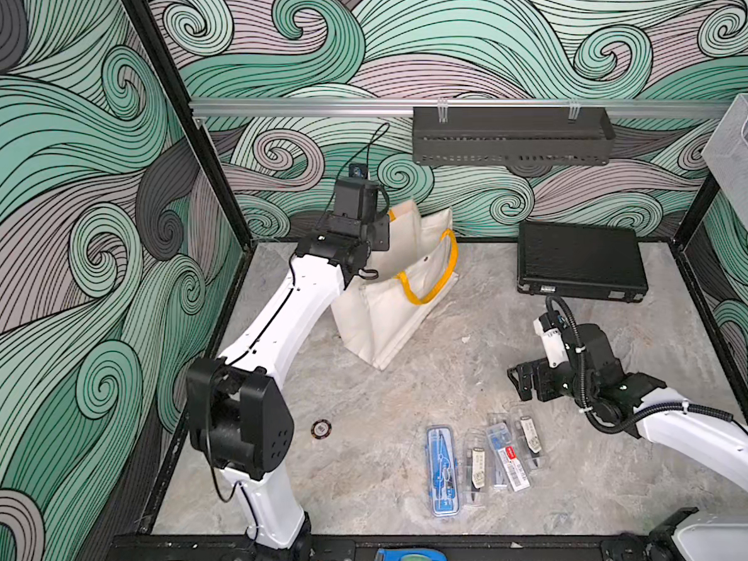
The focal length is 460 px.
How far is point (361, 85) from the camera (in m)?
0.958
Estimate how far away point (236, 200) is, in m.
1.178
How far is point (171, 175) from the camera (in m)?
0.949
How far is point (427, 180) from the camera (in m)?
1.144
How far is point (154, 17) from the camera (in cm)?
84.8
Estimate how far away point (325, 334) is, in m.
1.051
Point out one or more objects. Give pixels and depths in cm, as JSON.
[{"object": "blue compass set case", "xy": [442, 457], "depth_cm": 85.1}, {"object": "black poker chip", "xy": [322, 429], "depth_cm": 90.1}, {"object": "black ribbed hard case", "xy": [546, 250], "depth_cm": 114.3}]
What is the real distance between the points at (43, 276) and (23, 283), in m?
0.034
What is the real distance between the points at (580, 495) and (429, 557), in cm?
29.5
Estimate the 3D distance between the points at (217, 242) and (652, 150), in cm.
108.2
